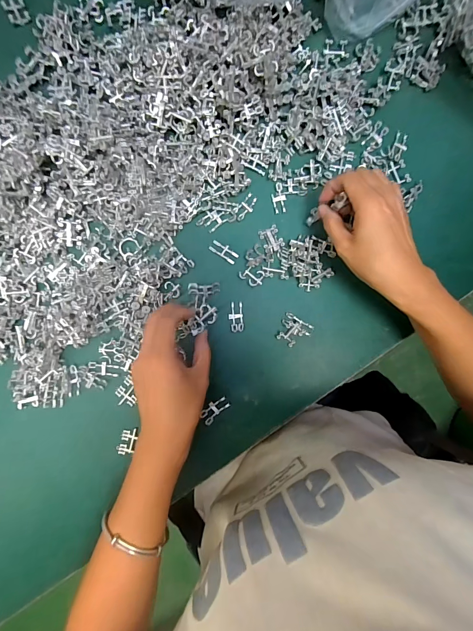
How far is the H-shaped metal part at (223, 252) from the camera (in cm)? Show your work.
Edges: (211, 242), (237, 259)
Physical size ≈ 3.4 cm
Size in pixels = √((237 − 211)² + (259 − 242)²) = 31 px
Focal length ≈ 320 px
Depth = focal length × physical size ÷ size in pixels = 320 × 3.4 ÷ 31 = 35.1 cm
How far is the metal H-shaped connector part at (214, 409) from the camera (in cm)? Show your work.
Edges: (201, 420), (226, 398)
Physical size ≈ 3.7 cm
Size in pixels = √((226 − 201)² + (420 − 398)²) = 33 px
Depth = focal length × physical size ÷ size in pixels = 320 × 3.7 ÷ 33 = 35.9 cm
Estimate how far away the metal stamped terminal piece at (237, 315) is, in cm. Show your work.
Edges: (233, 301), (237, 332)
Physical size ≈ 3.4 cm
Size in pixels = √((237 − 233)² + (332 − 301)²) = 31 px
Depth = focal length × physical size ÷ size in pixels = 320 × 3.4 ÷ 31 = 35.1 cm
